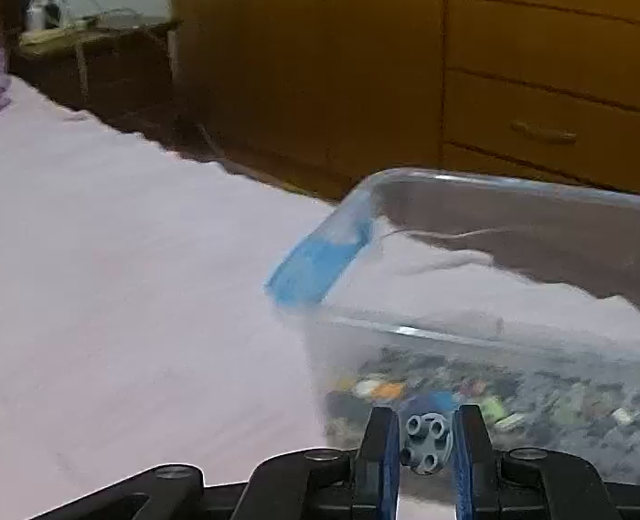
Operator: distance from camera to the surface at x=16, y=131?
(A) 118.2 centimetres (B) 54.4 centimetres (C) 257.0 centimetres
Robot: (A) 118.2 centimetres
Operator: What's the range from the camera to the surface at x=147, y=444?
(A) 22.0 centimetres (B) 43.7 centimetres (C) 86.7 centimetres
Robot: (B) 43.7 centimetres
Operator: how far between the surface at x=16, y=131 and the surface at x=395, y=187
(A) 52.4 centimetres (B) 28.1 centimetres (C) 182.0 centimetres (D) 97.7 centimetres
Robot: (D) 97.7 centimetres
Operator: 18 centimetres: is the surface at x=17, y=474 farther than that from the camera?
(A) No (B) Yes
Robot: (B) Yes
